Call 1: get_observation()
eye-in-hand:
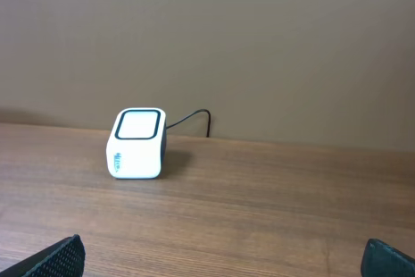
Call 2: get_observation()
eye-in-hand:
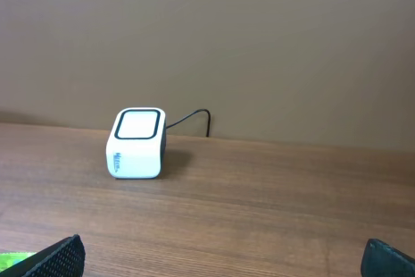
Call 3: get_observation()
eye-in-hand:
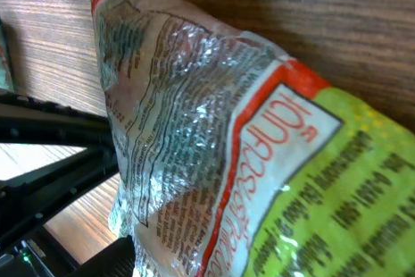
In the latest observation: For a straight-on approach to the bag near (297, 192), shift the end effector 15 millimetres to the right and 39 millimetres up.
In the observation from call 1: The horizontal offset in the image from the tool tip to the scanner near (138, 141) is 142 millimetres to the left.
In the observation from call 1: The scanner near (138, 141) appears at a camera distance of 479 millimetres.
